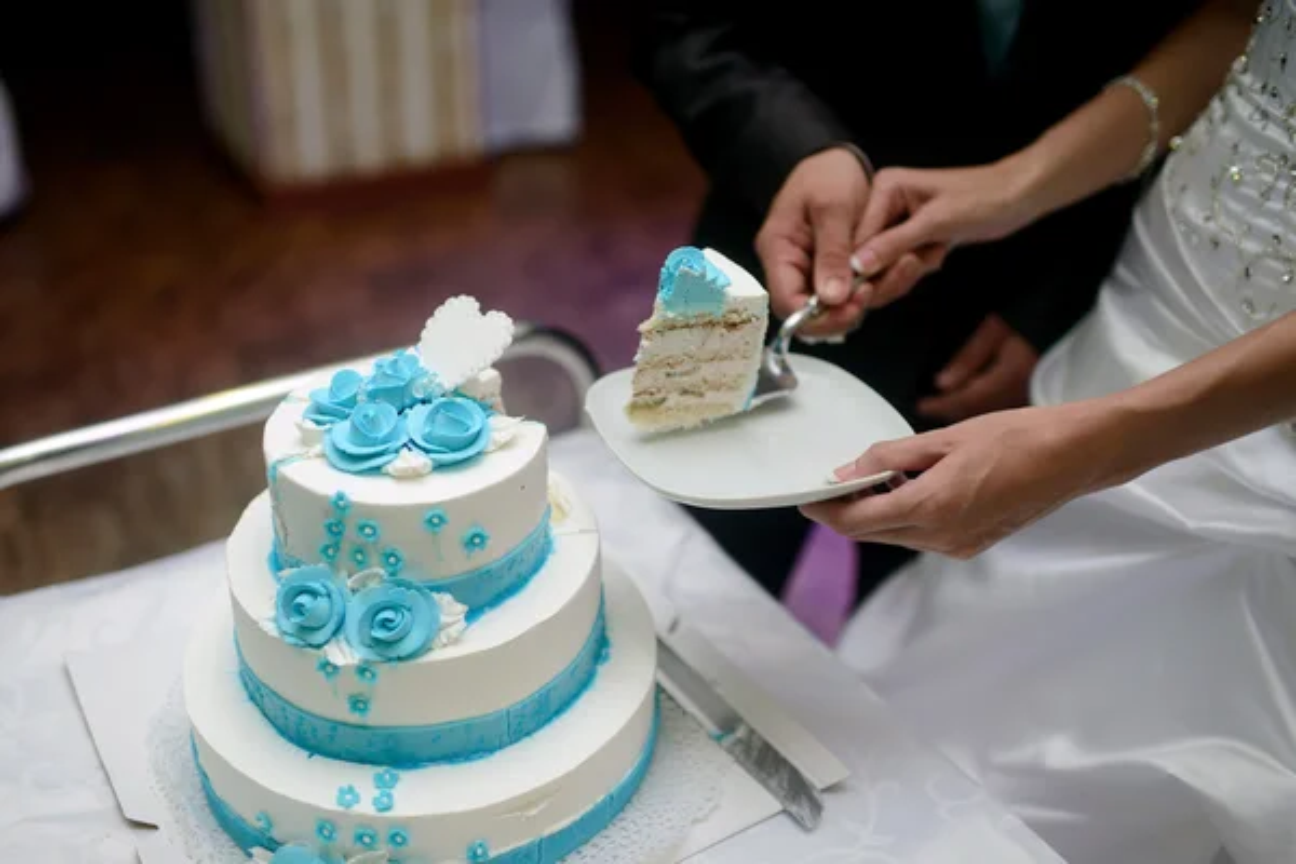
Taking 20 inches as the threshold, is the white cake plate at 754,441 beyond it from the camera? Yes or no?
yes
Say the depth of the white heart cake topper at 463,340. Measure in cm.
approximately 121.1 centimetres
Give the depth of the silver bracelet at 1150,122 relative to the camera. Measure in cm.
approximately 142.2 centimetres
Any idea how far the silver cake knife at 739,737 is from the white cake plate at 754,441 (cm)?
approximately 18.1 centimetres
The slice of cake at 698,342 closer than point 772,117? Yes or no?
yes
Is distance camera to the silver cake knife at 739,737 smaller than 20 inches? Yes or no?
no
